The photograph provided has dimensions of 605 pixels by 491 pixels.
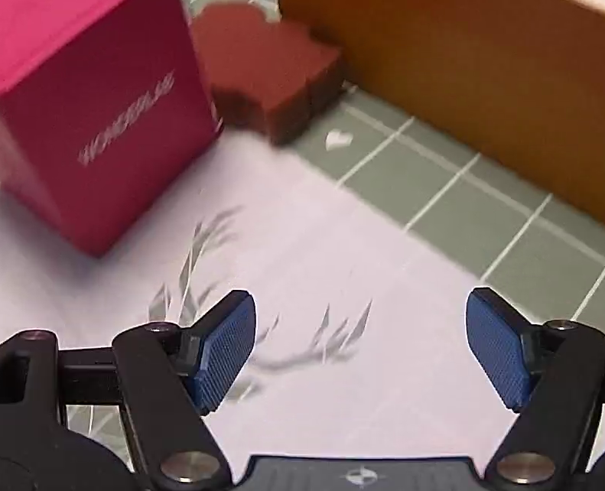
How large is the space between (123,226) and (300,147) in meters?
0.110

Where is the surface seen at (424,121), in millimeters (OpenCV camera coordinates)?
(71, -73, 326)

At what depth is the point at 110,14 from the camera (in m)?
0.232

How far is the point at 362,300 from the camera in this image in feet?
0.875

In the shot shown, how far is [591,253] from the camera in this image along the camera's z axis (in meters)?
0.261

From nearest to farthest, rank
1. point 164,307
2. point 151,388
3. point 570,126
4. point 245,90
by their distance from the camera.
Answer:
point 151,388, point 570,126, point 164,307, point 245,90

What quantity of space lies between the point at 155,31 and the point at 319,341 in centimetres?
16.6

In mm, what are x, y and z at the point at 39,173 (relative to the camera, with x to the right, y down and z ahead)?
(-123, -29, 244)

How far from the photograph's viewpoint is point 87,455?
65 millimetres

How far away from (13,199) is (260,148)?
165 millimetres

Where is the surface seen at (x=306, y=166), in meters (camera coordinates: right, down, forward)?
(0.002, -0.044, 0.319)

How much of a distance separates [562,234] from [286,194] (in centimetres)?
14.7

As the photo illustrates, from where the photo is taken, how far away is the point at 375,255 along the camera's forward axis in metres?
0.280

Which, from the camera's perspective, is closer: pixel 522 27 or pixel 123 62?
pixel 522 27

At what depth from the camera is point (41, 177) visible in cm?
24.6

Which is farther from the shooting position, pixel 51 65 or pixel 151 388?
pixel 51 65

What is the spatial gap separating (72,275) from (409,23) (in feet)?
0.745

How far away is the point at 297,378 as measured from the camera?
0.814 ft

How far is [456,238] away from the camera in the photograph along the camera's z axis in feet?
0.914

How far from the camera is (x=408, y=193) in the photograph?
11.78 inches

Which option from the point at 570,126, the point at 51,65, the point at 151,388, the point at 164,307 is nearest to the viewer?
the point at 151,388

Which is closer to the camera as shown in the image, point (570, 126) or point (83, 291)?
point (570, 126)

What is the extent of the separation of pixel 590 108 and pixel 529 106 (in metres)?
0.036
